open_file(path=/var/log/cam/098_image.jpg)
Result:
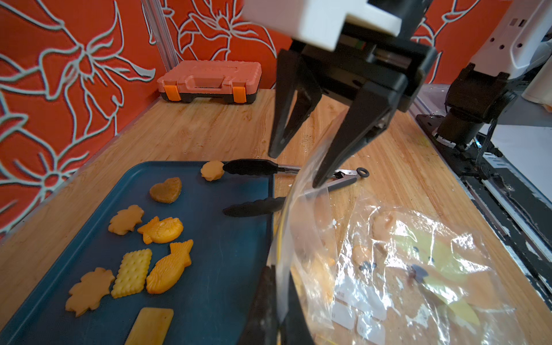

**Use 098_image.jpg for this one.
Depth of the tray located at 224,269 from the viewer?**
24.2 cm or so.

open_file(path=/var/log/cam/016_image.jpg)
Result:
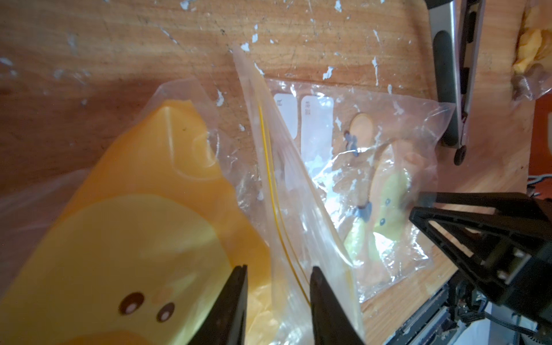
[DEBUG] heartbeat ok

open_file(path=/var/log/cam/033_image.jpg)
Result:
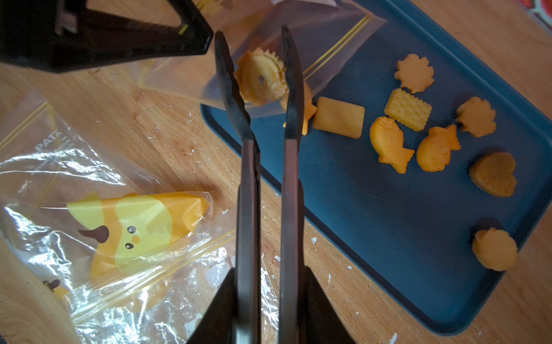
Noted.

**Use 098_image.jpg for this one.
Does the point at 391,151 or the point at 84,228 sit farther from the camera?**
That would be the point at 391,151.

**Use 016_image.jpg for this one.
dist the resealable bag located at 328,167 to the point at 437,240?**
Around 14.3 cm.

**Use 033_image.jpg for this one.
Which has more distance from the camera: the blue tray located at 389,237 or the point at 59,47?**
The blue tray located at 389,237.

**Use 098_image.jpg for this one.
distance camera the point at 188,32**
Close to 62.4 cm.

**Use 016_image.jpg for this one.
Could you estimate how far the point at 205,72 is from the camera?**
Looks like 10.1 cm.

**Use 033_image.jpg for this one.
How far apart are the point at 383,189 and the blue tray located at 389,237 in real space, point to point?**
approx 5.3 cm

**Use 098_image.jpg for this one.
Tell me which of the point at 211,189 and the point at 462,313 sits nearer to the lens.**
The point at 462,313 is nearer the lens.

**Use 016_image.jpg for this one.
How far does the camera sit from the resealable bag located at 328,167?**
It's roughly 14.7 cm from the lens.

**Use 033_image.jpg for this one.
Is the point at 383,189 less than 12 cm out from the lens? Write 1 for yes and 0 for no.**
0

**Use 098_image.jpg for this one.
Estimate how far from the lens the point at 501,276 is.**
Roughly 24.2 cm.

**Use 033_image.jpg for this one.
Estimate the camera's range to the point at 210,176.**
23.0 cm.

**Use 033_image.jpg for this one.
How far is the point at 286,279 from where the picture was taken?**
It's about 7.5 cm away.

